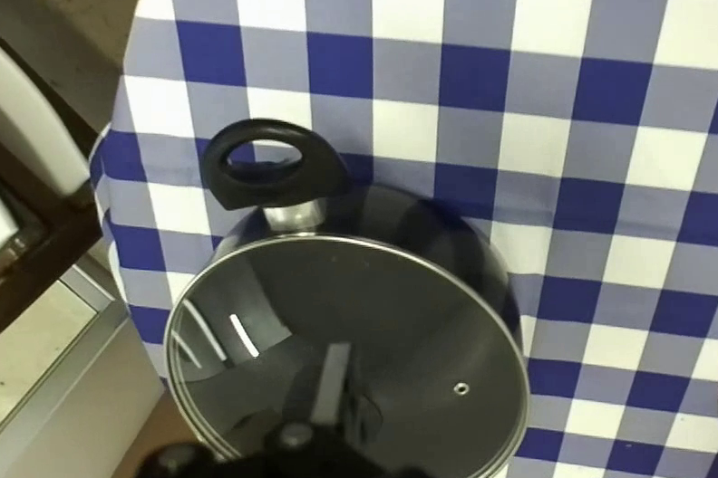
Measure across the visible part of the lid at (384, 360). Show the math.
Physical size ≈ 24.1 cm
Edges: (168, 327), (527, 383)
Size in the image = sqrt((527 - 168)^2 + (383 - 327)^2) = 363 px
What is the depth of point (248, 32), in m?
0.434
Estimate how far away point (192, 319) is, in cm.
46.1
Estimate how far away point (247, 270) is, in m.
0.480
